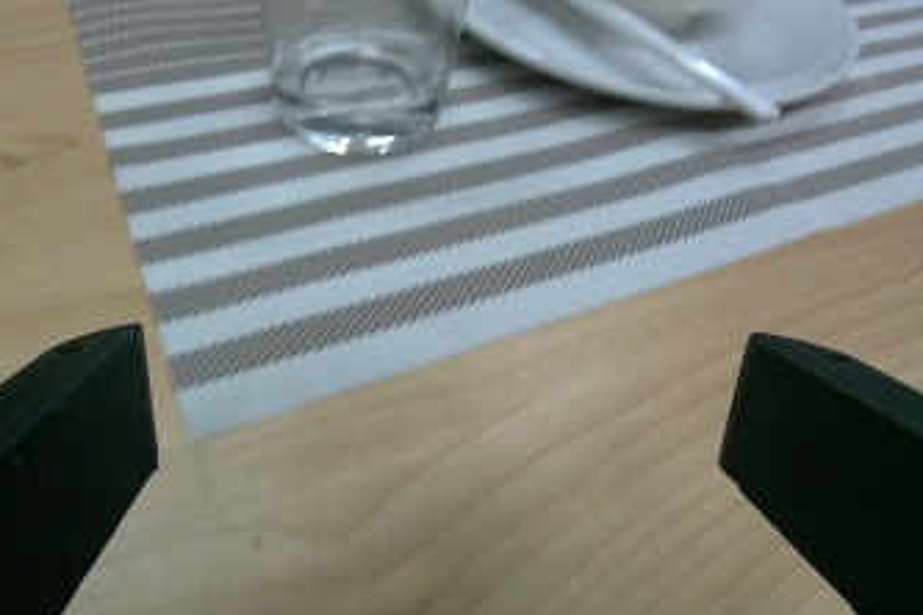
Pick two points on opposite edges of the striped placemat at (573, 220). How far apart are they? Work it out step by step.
Real size ≈ 25.1 cm
Endpoints: (128, 220), (855, 220)
Apparent size = 855 − 128 = 727 px
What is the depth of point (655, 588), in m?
0.13
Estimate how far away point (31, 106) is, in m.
0.22
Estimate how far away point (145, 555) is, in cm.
12.9
